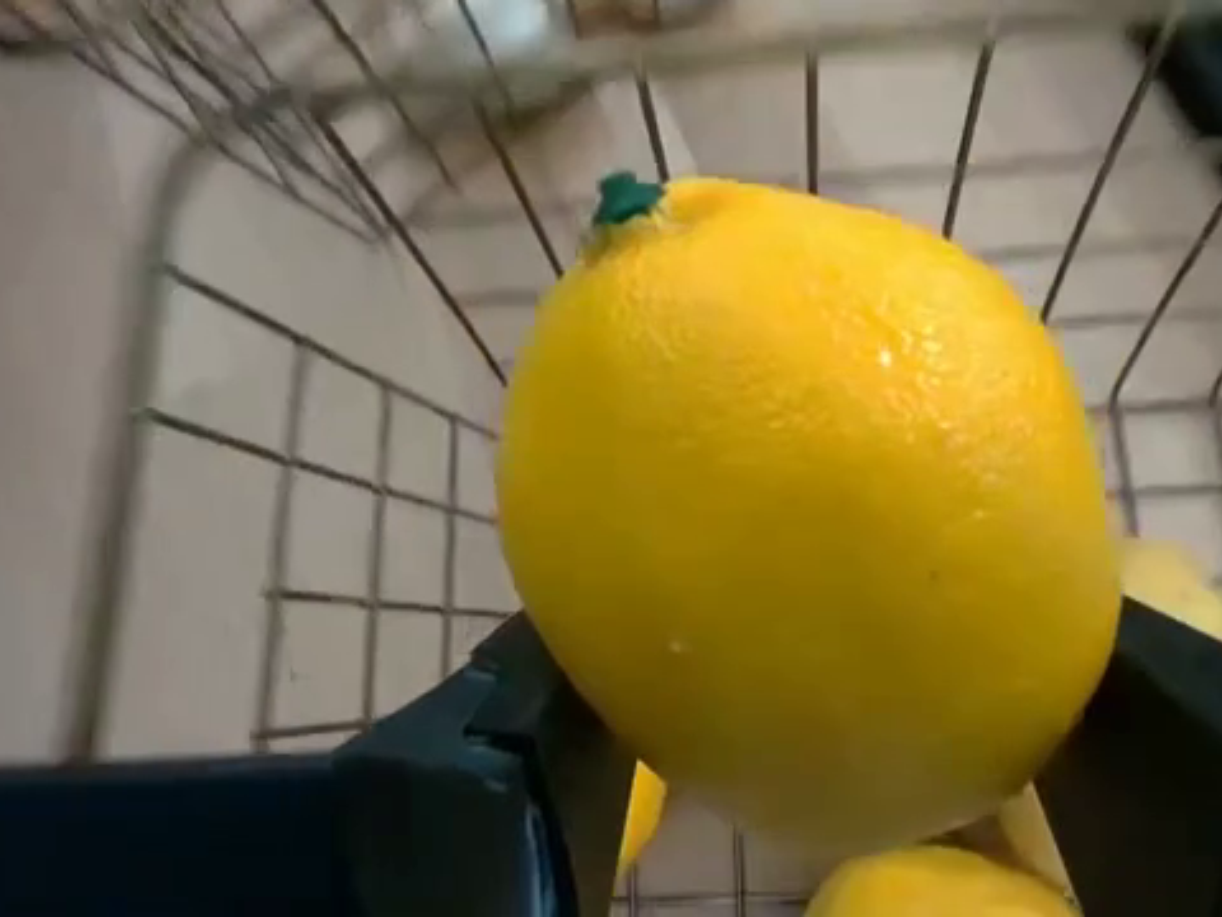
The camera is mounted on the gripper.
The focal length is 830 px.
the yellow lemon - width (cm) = 5.8
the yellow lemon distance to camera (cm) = 6.3
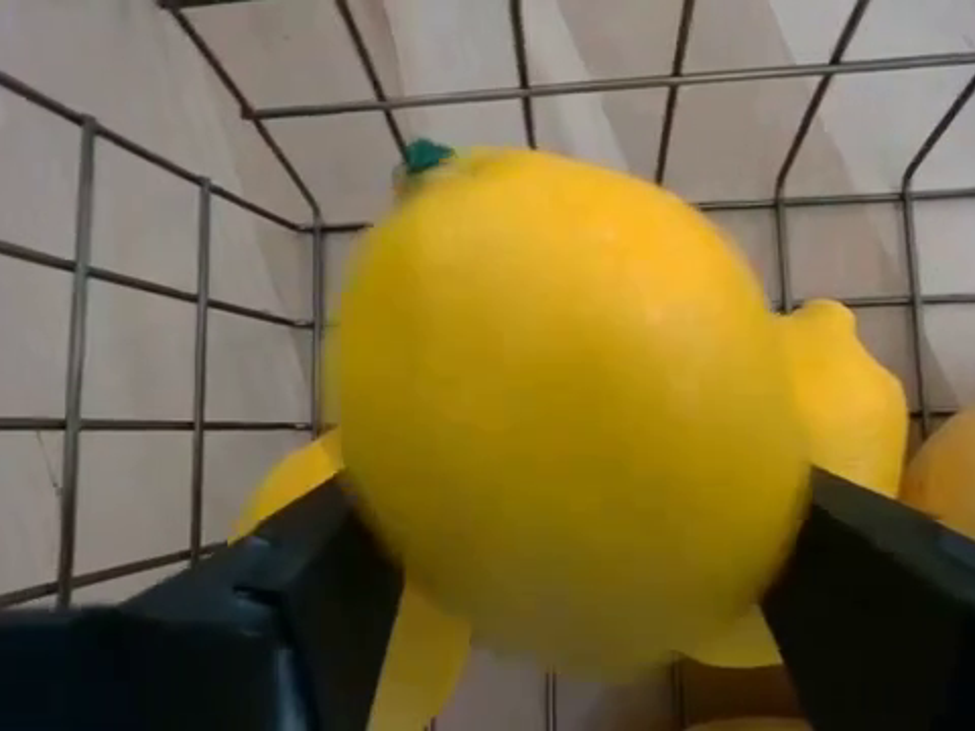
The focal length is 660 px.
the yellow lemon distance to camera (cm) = 7.0
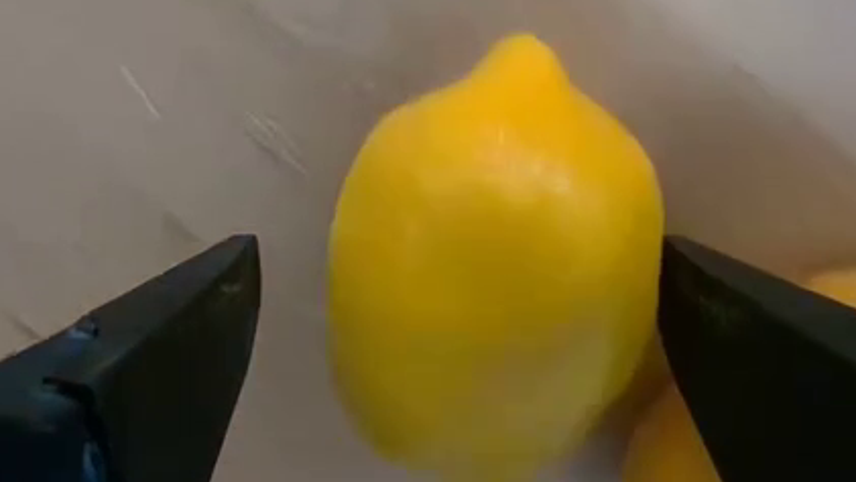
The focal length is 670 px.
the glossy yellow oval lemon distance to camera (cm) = 9.0
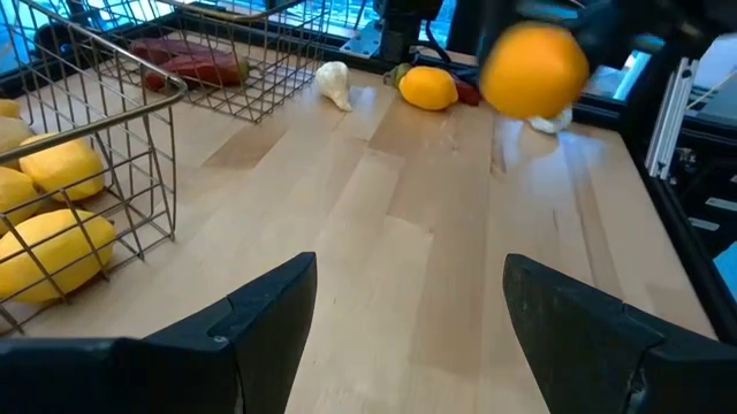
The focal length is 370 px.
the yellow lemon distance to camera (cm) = 50.4
